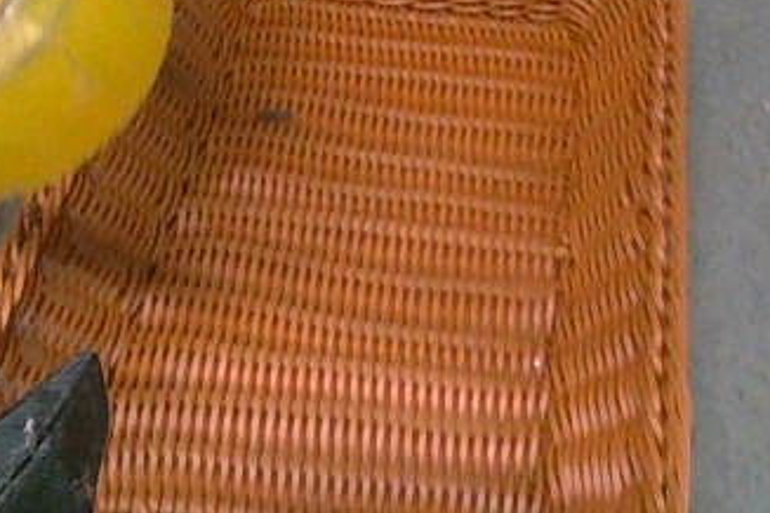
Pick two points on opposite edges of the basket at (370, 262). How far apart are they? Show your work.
Actual size ≈ 23.9 cm
Edge pixels: (22, 215), (684, 310)
Size in the image = sqrt((684 - 22)^2 + (310 - 215)^2) = 669 px
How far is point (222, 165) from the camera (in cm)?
42.5
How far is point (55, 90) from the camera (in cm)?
24.0
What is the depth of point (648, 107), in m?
0.385
